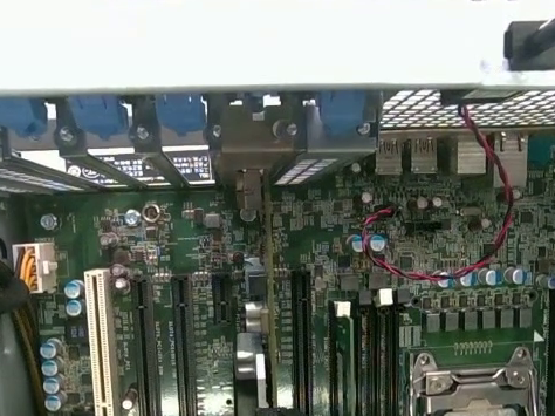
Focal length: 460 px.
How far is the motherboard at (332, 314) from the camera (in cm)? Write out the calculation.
Physical size ~ 27.4 cm
Edge pixels: (38, 305), (549, 322)
Size in pixels = sqrt((549 - 38)**2 + (322 - 305)**2) = 511 px
Distance from the camera = focal length * physical size / size in pixels = 460 * 27.4 / 511 = 24.7 cm
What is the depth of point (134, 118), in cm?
12.3
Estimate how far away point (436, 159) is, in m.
0.224
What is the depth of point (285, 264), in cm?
24.1
